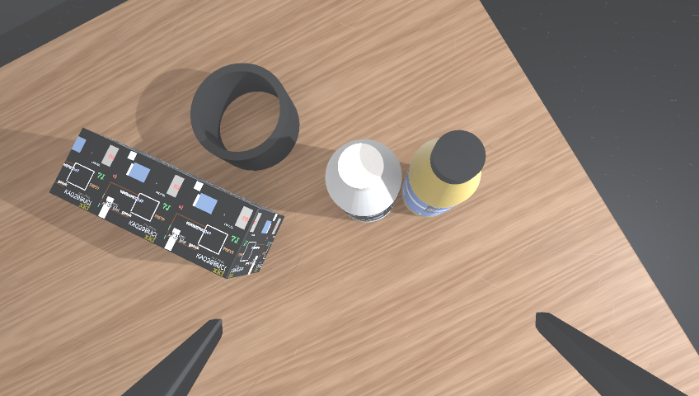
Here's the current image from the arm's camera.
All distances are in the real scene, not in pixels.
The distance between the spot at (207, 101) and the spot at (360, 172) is 0.198 meters.
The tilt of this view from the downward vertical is 8 degrees.
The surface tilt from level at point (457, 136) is 0 degrees.
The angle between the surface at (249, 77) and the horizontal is 90 degrees.
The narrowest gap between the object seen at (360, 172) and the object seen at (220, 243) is 0.056 meters.
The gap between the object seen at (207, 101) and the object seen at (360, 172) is 0.060 meters.
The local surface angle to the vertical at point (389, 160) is 31 degrees.
